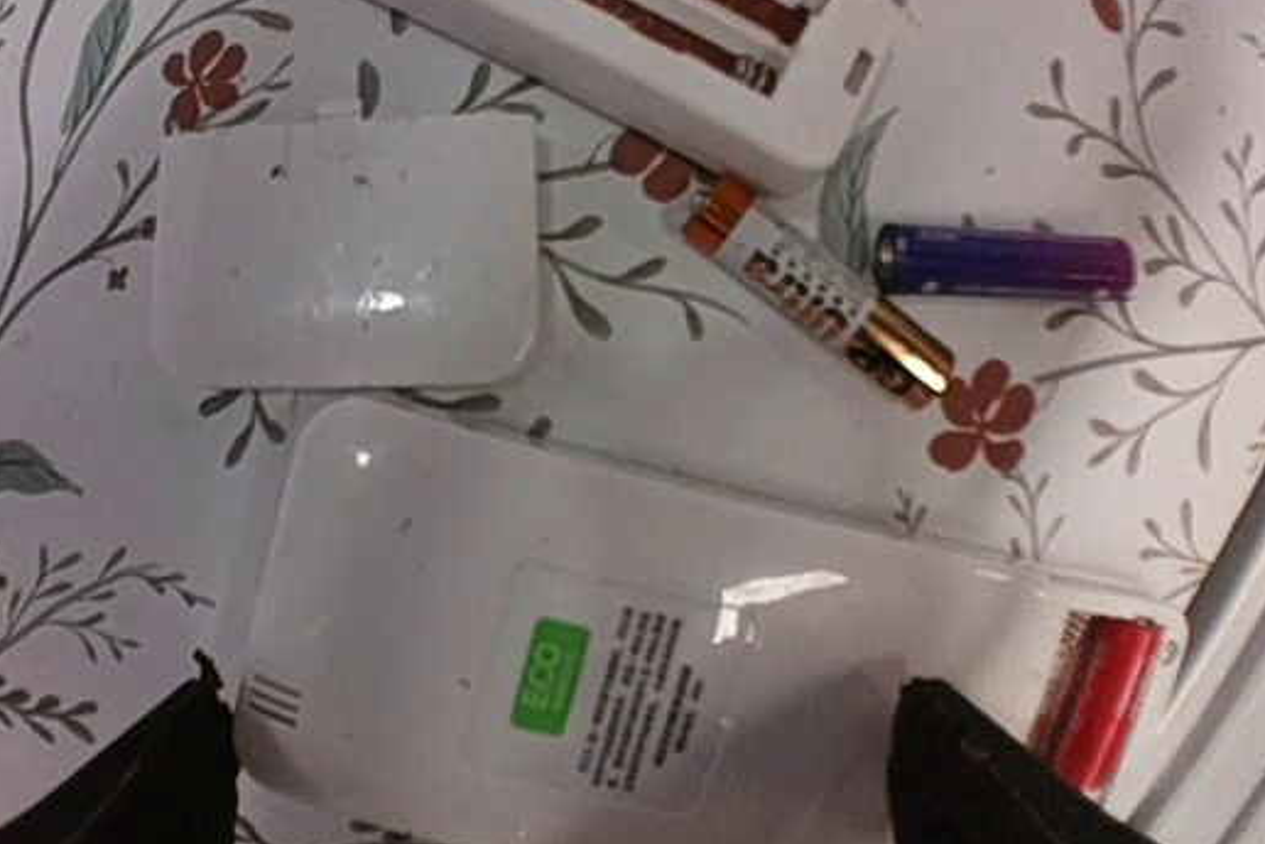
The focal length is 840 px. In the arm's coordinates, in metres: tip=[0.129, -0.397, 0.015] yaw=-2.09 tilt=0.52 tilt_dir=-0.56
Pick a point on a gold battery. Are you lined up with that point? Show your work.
Gold battery: at (741, 234)
Spot straight below the gripper: (565, 729)
Error right in the image ≈ 0.024 m
Error up in the image ≈ 0.063 m
Image right, in the arm's axes = (cos(yaw), sin(yaw)) = (cos(-2.09), sin(-2.09)) = (-0.496, -0.868)
Image up, in the arm's axes = (-sin(yaw), cos(yaw)) = (0.868, -0.496)
Move = error right · image right + error up · image up = 0.024 · (-0.496, -0.868) + 0.063 · (0.868, -0.496) = (0.043, -0.052) m
Target = tip + move = (0.129, -0.397) + (0.043, -0.052) = (0.172, -0.449) m
Length of the move = √(0.043² + (-0.052)²) = 0.067 m
Lined up (within 0.02 m)? 0.067 ≥ 0.02, so no
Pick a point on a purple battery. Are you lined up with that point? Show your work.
Purple battery: at (937, 261)
Spot straight below the gripper: (565, 729)
Error right in the image ≈ 0.052 m
Error up in the image ≈ 0.060 m
Image right, in the arm's axes = (cos(yaw), sin(yaw)) = (cos(-2.09), sin(-2.09)) = (-0.496, -0.868)
Image up, in the arm's axes = (-sin(yaw), cos(yaw)) = (0.868, -0.496)
Move = error right · image right + error up · image up = 0.052 · (-0.496, -0.868) + 0.060 · (0.868, -0.496) = (0.026, -0.075) m
Target = tip + move = (0.129, -0.397) + (0.026, -0.075) = (0.155, -0.472) m
Length of the move = √(0.026² + (-0.075)²) = 0.079 m
Lined up (within 0.02 m)? 0.079 ≥ 0.02, so no
